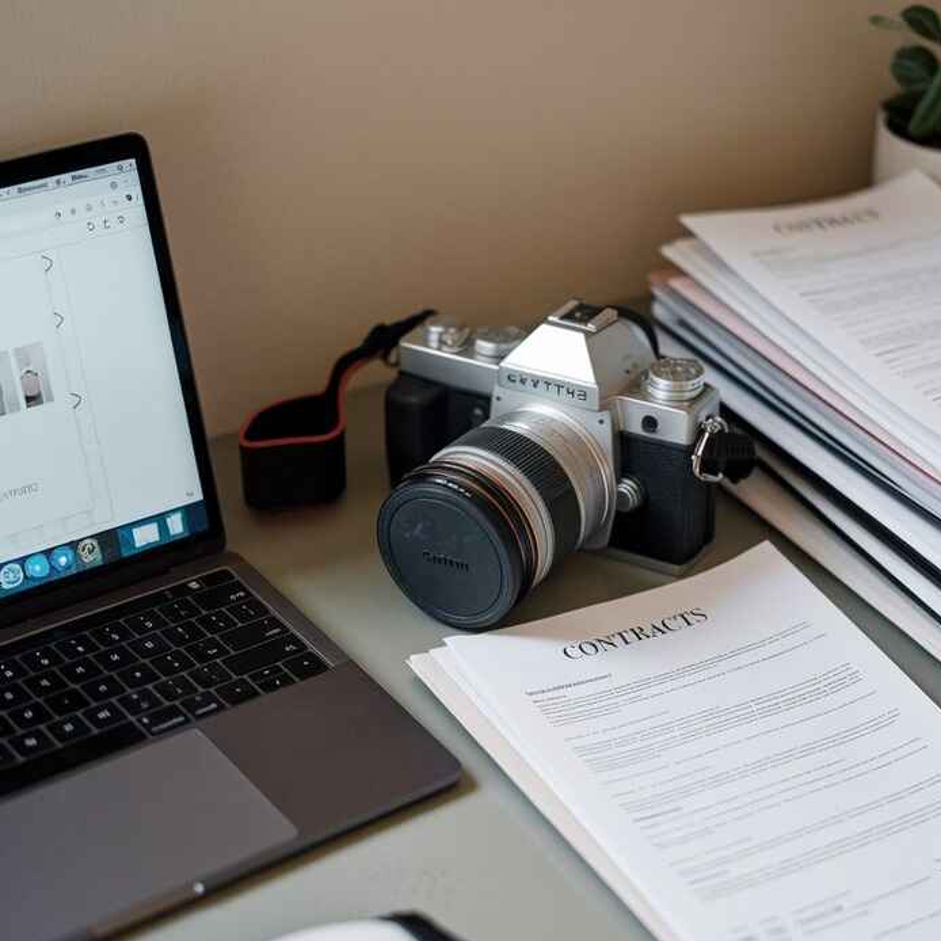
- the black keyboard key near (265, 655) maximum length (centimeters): 3
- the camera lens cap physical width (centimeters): 7
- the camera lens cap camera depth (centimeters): 93
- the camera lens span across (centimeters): 6
